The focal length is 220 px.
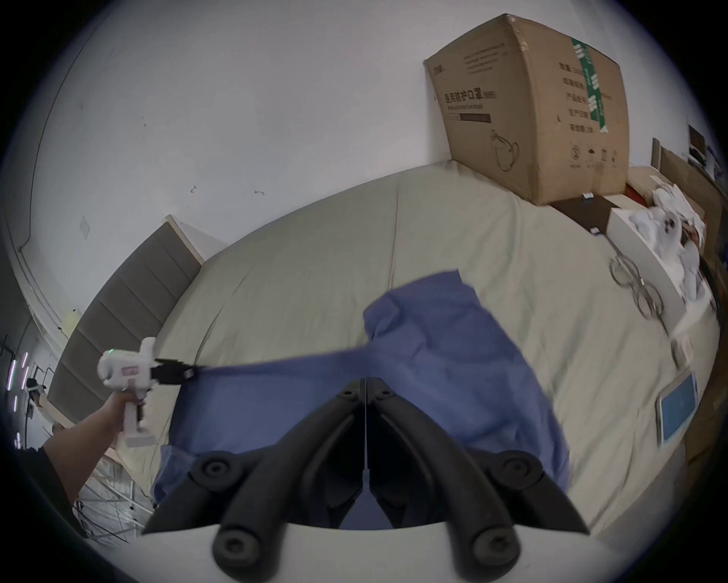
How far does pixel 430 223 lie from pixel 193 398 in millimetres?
667

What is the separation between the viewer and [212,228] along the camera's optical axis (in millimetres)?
989

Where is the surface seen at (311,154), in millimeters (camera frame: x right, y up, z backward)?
(-232, 611, -815)

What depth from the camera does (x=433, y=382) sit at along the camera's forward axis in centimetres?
22.3

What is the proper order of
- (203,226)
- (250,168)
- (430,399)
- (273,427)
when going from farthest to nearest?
(203,226)
(250,168)
(273,427)
(430,399)

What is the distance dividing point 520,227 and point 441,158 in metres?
0.692

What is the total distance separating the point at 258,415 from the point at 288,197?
95.7cm

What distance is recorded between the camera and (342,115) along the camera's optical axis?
0.711m

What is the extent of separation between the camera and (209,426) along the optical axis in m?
0.269

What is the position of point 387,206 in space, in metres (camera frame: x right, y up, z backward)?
(0.072, 0.261, -0.624)

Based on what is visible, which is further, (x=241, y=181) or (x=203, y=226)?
(x=203, y=226)

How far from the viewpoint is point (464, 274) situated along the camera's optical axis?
33.6 cm

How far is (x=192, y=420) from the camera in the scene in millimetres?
285

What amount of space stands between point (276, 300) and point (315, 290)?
10.3 cm

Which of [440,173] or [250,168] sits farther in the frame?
[250,168]

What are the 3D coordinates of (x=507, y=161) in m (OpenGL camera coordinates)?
(0.414, 0.377, -0.455)

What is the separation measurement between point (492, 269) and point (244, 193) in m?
1.090

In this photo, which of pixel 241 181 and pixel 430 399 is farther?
pixel 241 181

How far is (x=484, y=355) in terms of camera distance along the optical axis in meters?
0.224

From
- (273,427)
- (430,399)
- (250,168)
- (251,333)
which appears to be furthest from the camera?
(250,168)

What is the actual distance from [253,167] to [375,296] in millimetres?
916

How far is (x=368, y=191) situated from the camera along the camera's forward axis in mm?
792

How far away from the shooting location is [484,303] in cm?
28.5
